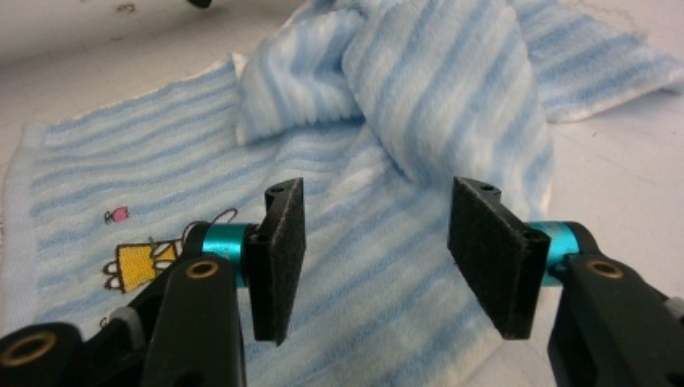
**Need to know how much deeper the spot at (434, 323) is than the spot at (539, 281). A rough figure will do.**
0.06 metres

**Tell me if the flat striped cloth @ (436, 89) is nearer to the camera than 0.4 metres.
(A) Yes
(B) No**
(A) Yes

**Camera distance of the spot at (592, 107)?
(A) 0.41 metres
(B) 0.20 metres**
(B) 0.20 metres

**Is it the spot at (226, 116) or the spot at (391, 336) that's closer to the camera?
(A) the spot at (226, 116)
(B) the spot at (391, 336)**
(B) the spot at (391, 336)

**If I'm looking through this camera, how far away is the spot at (662, 171)?
(A) 0.31 metres
(B) 0.09 metres
(C) 0.17 metres
(D) 0.05 metres**
(C) 0.17 metres

**From the viewpoint of this shot, is the spot at (73, 320) under 0.33 metres away?
(A) Yes
(B) No**
(A) Yes

